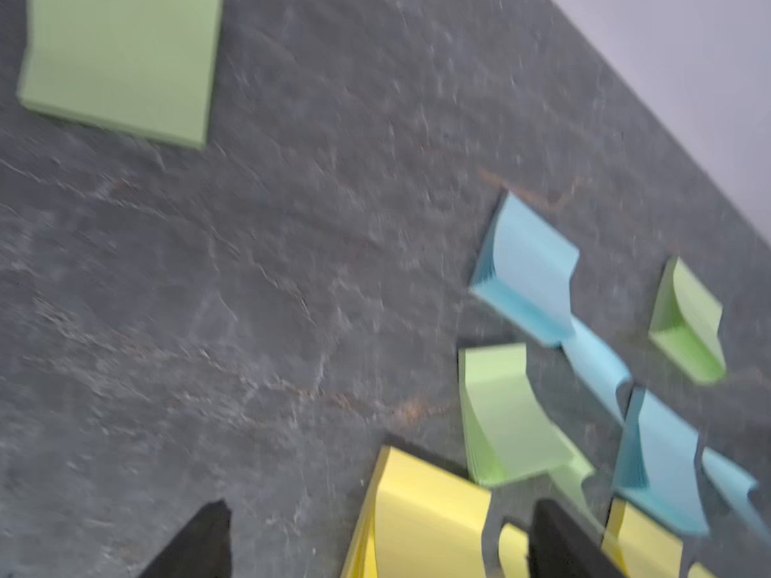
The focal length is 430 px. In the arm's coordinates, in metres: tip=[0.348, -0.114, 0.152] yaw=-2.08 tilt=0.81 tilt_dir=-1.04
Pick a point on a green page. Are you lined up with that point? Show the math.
Green page: pixel (126, 8)
Going straight down, the gripper lands at: (238, 442)
Offset right in the image ~ -0.067 m
Offset up in the image ~ 0.193 m
Image right, in the arm's axes = (cos(yaw), sin(yaw)) = (cos(-2.08), sin(-2.08)) = (-0.487, -0.873)
Image up, in the arm's axes = (-sin(yaw), cos(yaw)) = (0.873, -0.487)
Move = offset right * image right + offset up * image up = -0.067 * (-0.487, -0.873) + 0.193 * (0.873, -0.487) = (0.201, -0.036) m
Goal = tip + move = (0.348, -0.114) + (0.201, -0.036) = (0.549, -0.150) m
Length of the move = sqrt(0.201**2 + (-0.036)**2) = 0.204 m
Lined up (within 0.02 m)? 0.204 >= 0.02, so no
